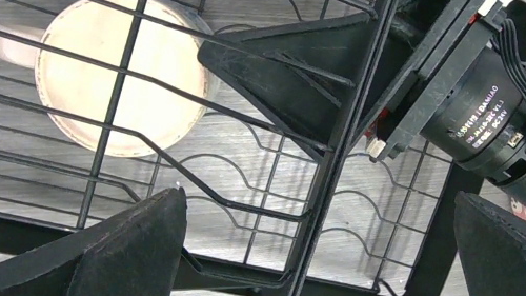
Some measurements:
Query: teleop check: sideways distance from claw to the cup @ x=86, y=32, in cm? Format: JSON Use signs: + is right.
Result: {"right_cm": -10.2}
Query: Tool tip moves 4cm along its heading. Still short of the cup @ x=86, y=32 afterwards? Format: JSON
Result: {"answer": true}
